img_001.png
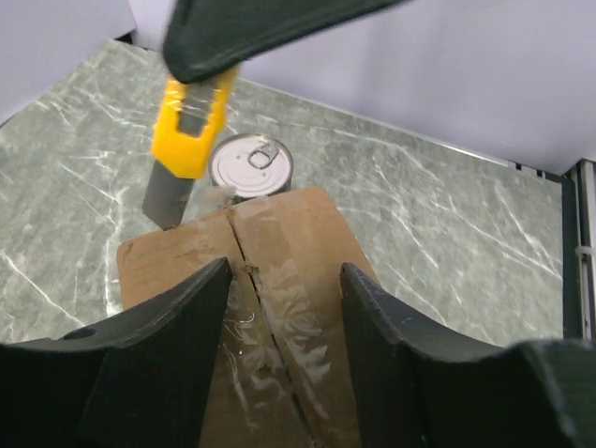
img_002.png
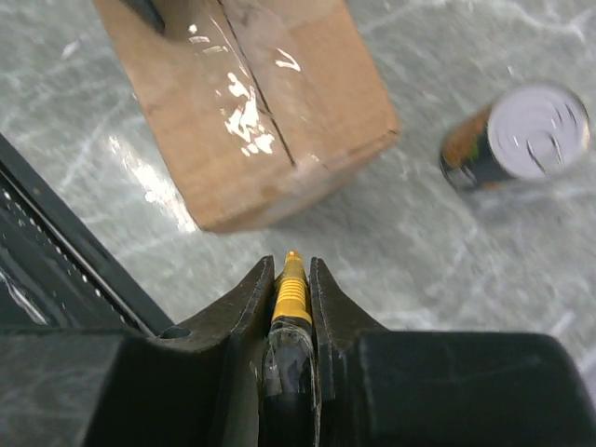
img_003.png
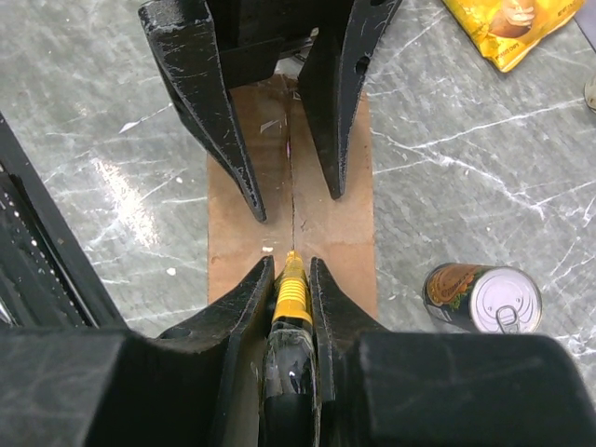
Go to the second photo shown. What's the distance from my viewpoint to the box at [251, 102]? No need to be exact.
About 0.16 metres.
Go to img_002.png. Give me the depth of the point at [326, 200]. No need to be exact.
About 0.38 metres.
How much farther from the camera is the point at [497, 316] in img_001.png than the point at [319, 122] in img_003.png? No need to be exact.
0.18 metres.
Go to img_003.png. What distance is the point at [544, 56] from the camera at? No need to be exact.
About 0.49 metres.
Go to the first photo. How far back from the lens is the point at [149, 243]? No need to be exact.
About 0.16 metres.
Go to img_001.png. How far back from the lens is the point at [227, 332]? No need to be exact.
About 0.14 metres.
